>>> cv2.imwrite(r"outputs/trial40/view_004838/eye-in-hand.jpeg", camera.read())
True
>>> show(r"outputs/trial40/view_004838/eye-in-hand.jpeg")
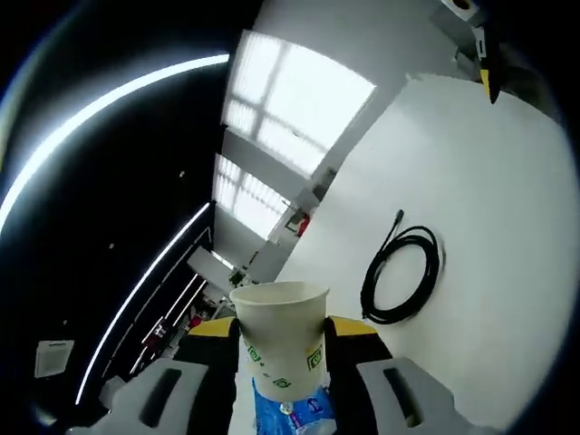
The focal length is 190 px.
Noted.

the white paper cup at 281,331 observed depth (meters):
0.09
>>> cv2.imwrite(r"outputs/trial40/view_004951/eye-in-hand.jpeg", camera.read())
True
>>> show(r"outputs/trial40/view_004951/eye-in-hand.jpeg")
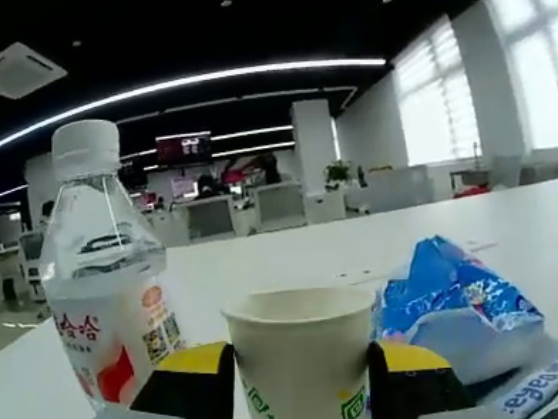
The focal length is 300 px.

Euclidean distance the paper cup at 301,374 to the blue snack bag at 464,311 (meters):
0.09
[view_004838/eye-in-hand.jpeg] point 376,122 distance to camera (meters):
1.27
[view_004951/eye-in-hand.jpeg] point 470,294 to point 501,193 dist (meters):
1.07
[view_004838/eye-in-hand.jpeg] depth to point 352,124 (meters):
1.87
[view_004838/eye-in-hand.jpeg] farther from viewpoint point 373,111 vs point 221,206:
point 221,206
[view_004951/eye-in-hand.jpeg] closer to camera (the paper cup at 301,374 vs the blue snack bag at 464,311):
paper cup
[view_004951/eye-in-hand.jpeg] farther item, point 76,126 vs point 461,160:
point 461,160
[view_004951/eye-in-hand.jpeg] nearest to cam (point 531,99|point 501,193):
point 501,193
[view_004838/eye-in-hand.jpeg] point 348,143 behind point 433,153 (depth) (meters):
1.81
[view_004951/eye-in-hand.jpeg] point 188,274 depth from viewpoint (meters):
0.58
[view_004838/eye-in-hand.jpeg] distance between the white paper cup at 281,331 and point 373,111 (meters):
2.23
